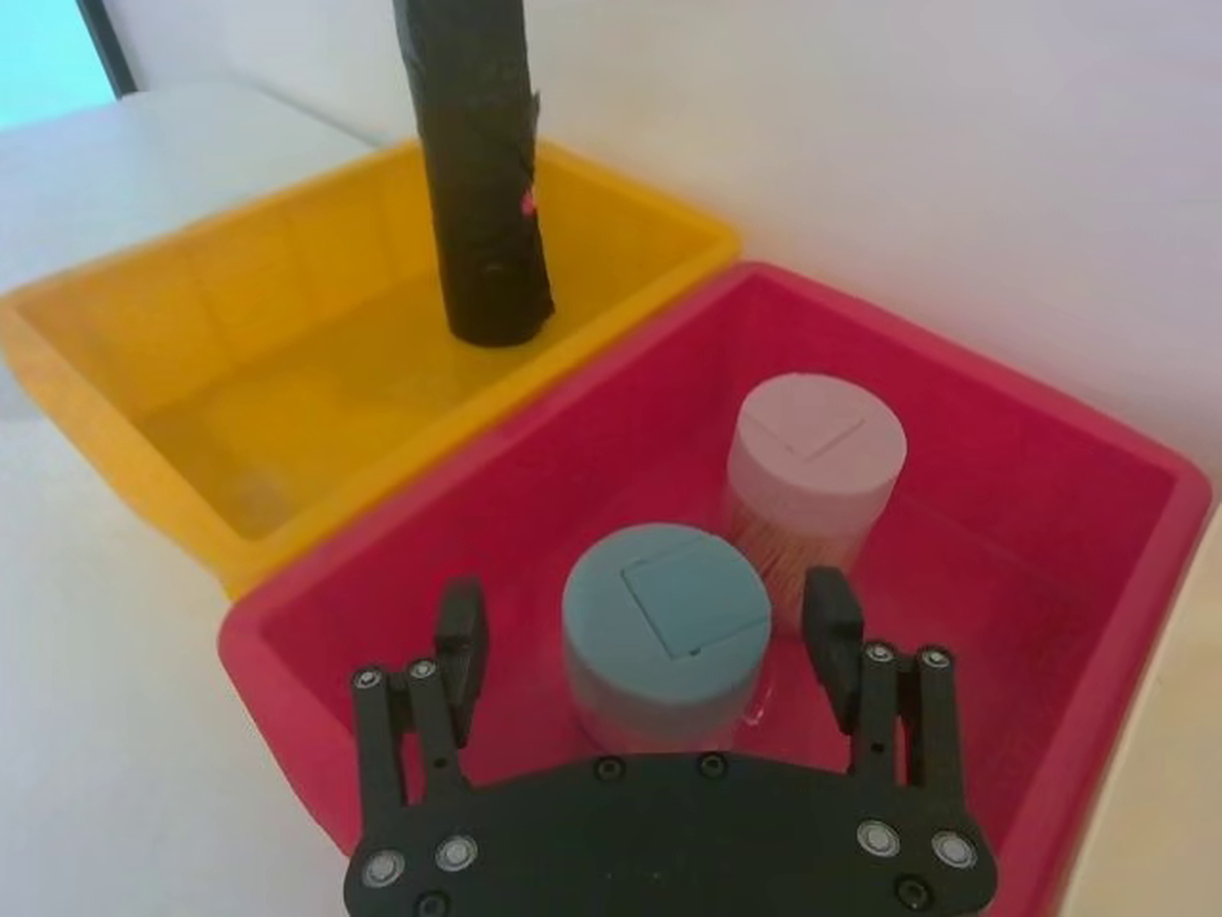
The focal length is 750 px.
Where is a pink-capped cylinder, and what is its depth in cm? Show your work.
Location: (821, 447)
Opposite edges: (727, 465), (866, 534)
Size in the image = √((866 - 727)² + (534 - 465)²) = 155 px
True size ≈ 4.5 cm
Distance from the camera = focal length × true size / size in the image = 750 × 4.5 / 155 = 21.8 cm
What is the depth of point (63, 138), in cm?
52.7
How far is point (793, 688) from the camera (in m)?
0.248
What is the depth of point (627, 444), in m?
0.286
